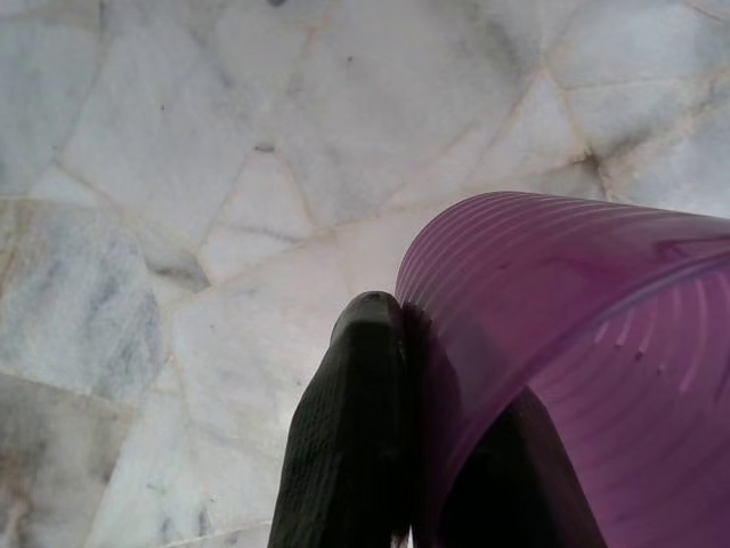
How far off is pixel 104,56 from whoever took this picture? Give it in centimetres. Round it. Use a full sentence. Seen from the camera, pixel 104,56 lies at a depth of 81 cm.
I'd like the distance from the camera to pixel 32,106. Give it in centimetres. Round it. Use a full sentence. From the viewpoint of this photo, pixel 32,106 is 85 cm away.
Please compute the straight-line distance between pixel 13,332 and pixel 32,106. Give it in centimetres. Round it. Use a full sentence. distance from pixel 13,332 to pixel 32,106 is roughly 42 cm
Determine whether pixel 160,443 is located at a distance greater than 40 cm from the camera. yes
